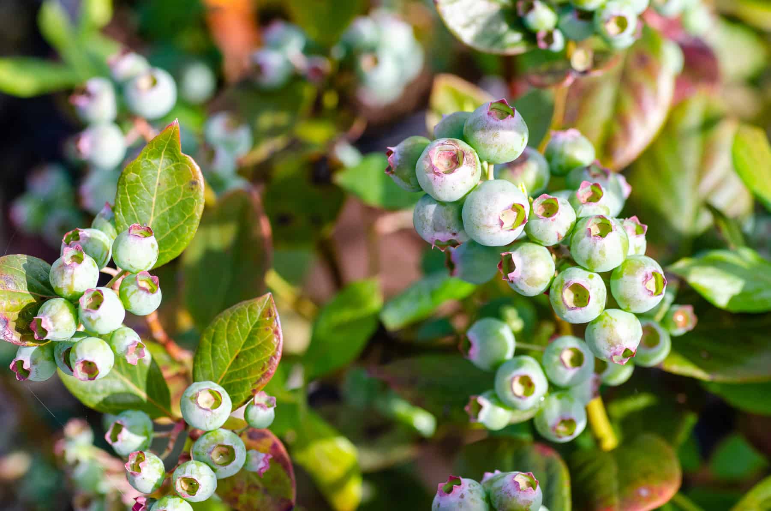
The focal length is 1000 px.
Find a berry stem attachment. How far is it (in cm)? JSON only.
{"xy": [601, 425], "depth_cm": 21.4}
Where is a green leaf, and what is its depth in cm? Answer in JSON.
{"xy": [162, 193], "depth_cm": 18.3}
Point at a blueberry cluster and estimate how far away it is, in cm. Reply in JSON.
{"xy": [540, 262], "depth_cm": 17.0}
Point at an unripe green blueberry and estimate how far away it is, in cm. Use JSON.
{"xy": [497, 132], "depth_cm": 16.8}
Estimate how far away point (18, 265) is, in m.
0.17
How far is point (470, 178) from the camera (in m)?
0.17
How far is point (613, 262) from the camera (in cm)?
16.9
